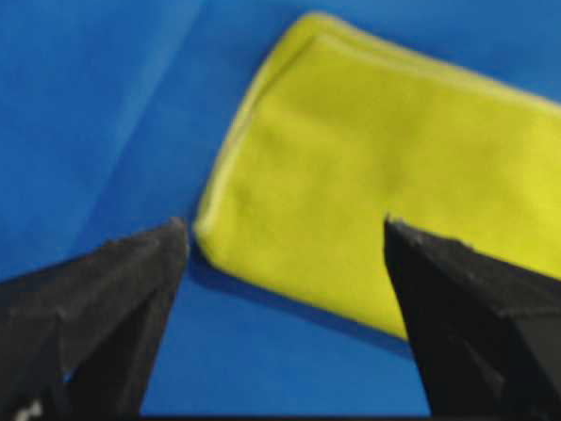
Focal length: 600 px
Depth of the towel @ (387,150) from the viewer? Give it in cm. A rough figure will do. 29
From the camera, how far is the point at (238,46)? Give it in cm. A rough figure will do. 32
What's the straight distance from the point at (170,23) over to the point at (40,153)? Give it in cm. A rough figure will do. 10
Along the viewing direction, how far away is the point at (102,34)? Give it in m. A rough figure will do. 0.31
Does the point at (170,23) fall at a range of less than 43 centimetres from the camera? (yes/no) yes
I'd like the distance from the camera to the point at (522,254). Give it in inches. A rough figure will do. 10
